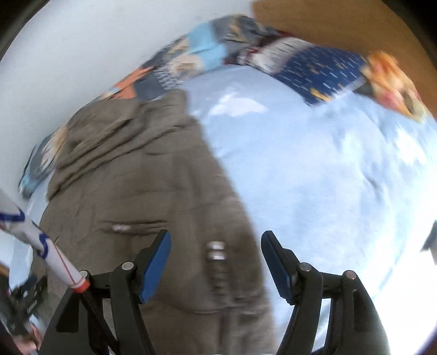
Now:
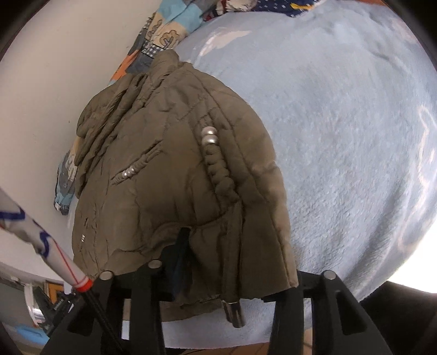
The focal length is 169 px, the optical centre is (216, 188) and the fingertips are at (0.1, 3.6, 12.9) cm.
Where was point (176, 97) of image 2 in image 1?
[185, 180]
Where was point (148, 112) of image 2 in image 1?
[150, 173]
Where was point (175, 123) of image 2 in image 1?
[181, 212]
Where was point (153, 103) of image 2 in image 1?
[158, 165]
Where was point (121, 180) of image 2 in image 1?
[109, 231]
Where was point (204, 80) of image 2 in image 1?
[217, 178]
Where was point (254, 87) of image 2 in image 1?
[255, 192]
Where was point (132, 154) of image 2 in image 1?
[127, 212]
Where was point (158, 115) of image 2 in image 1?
[162, 188]
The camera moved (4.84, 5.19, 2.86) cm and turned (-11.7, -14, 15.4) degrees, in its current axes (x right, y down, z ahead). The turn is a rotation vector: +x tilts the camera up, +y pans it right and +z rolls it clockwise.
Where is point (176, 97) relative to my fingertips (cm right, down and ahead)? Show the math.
Match in image 1: (185, 180)
Lens distortion: too large to triangulate
Depth by eye ≈ 15.7 cm
Right of the camera ≈ -4.2 cm
Down from the camera ≈ -9.7 cm
From the fingertips = (right, down, depth) − fingertips = (-4.2, -9.7, 15.7) − (0.1, 3.6, 12.9) = (-4.3, -13.3, 2.8) cm
Between the fingers? no
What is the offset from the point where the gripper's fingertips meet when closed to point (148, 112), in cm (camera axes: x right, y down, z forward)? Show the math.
Match in image 1: (150, 173)
Lens distortion: too large to triangulate
Depth by eye ≈ 19.9 cm
Right of the camera ≈ -9.2 cm
Down from the camera ≈ -10.3 cm
From the fingertips = (right, down, depth) − fingertips = (-9.2, -10.3, 19.9) − (0.1, 3.6, 12.9) = (-9.3, -13.9, 7.0) cm
Between the fingers? no
